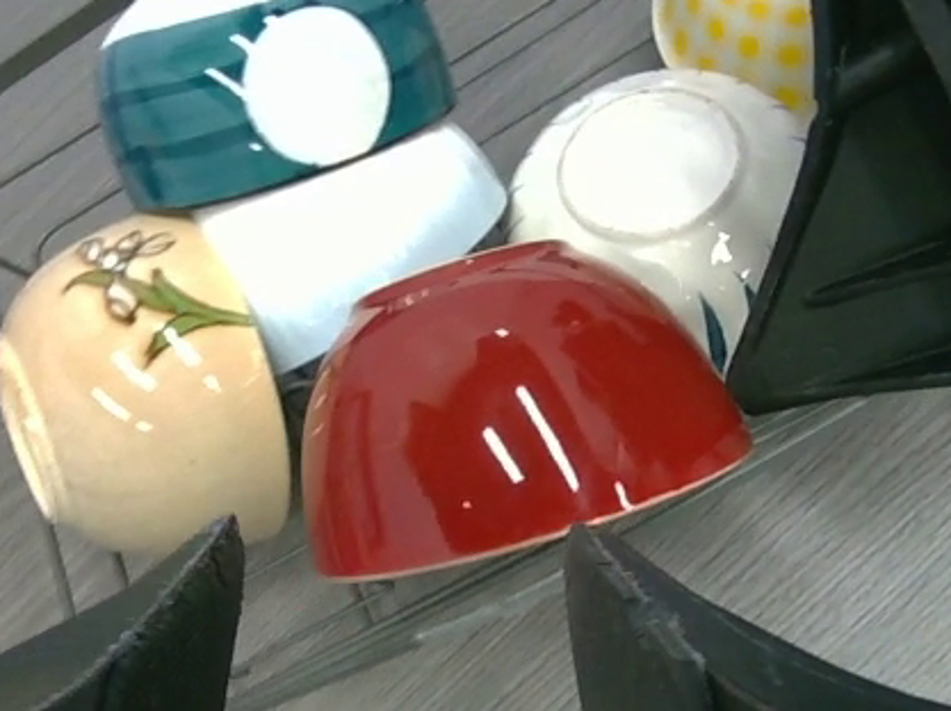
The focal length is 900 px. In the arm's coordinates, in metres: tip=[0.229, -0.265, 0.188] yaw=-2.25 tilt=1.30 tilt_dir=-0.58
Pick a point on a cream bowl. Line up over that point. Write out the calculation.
Cream bowl: at (662, 174)
Spot straight below the gripper: (590, 674)
Gap right in the picture: about 0.045 m
Gap up in the picture: about 0.134 m
Picture right, in the arm's axes = (cos(yaw), sin(yaw)) = (cos(-2.25), sin(-2.25)) = (-0.628, -0.778)
Picture up, in the arm's axes = (-sin(yaw), cos(yaw)) = (0.778, -0.628)
Move = gap right * picture right + gap up * picture up = 0.045 * (-0.628, -0.778) + 0.134 * (0.778, -0.628) = (0.076, -0.119) m
Goal = tip + move = (0.229, -0.265) + (0.076, -0.119) = (0.305, -0.384) m
Distance to move = sqrt(0.076^2 + (-0.119)^2) = 0.141 m
Lined up before moving (within 0.02 m)? 0.141 >= 0.02, so no
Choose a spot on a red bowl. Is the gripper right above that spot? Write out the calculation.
Red bowl: at (509, 399)
Spot straight below the gripper: (590, 674)
Gap right in the picture: about 0.008 m (measured parallel to the ground, though from here the point appears left of the landing spot)
Gap up in the picture: about 0.041 m
Picture right, in the arm's axes = (cos(yaw), sin(yaw)) = (cos(-2.25), sin(-2.25)) = (-0.628, -0.778)
Picture up, in the arm's axes = (-sin(yaw), cos(yaw)) = (0.778, -0.628)
Move = gap right * picture right + gap up * picture up = 0.008 * (-0.628, -0.778) + 0.041 * (0.778, -0.628) = (0.027, -0.032) m
Goal = tip + move = (0.229, -0.265) + (0.027, -0.032) = (0.256, -0.297) m
Distance to move = sqrt(0.027^2 + (-0.032)^2) = 0.042 m
Lined up (within 0.02 m)? 0.042 >= 0.02, so no
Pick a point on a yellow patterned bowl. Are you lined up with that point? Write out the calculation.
Yellow patterned bowl: at (733, 1)
Spot straight below the gripper: (590, 674)
Gap right in the picture: about 0.075 m
Gap up in the picture: about 0.199 m
Picture right, in the arm's axes = (cos(yaw), sin(yaw)) = (cos(-2.25), sin(-2.25)) = (-0.628, -0.778)
Picture up, in the arm's axes = (-sin(yaw), cos(yaw)) = (0.778, -0.628)
Move = gap right * picture right + gap up * picture up = 0.075 * (-0.628, -0.778) + 0.199 * (0.778, -0.628) = (0.108, -0.183) m
Goal = tip + move = (0.229, -0.265) + (0.108, -0.183) = (0.337, -0.448) m
Distance to move = sqrt(0.108^2 + (-0.183)^2) = 0.212 m
Lined up (within 0.02 m)? 0.212 >= 0.02, so no
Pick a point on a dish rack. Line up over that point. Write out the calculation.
Dish rack: at (311, 630)
Spot straight below the gripper: (590, 674)
Gap right in the picture: about -0.102 m
Gap up in the picture: about 0.021 m
Picture right, in the arm's axes = (cos(yaw), sin(yaw)) = (cos(-2.25), sin(-2.25)) = (-0.628, -0.778)
Picture up, in the arm's axes = (-sin(yaw), cos(yaw)) = (0.778, -0.628)
Move = gap right * picture right + gap up * picture up = -0.102 * (-0.628, -0.778) + 0.021 * (0.778, -0.628) = (0.080, 0.066) m
Goal = tip + move = (0.229, -0.265) + (0.080, 0.066) = (0.309, -0.199) m
Distance to move = sqrt(0.080^2 + 0.066^2) = 0.104 m
Lined up before moving (within 0.02 m)? 0.104 >= 0.02, so no
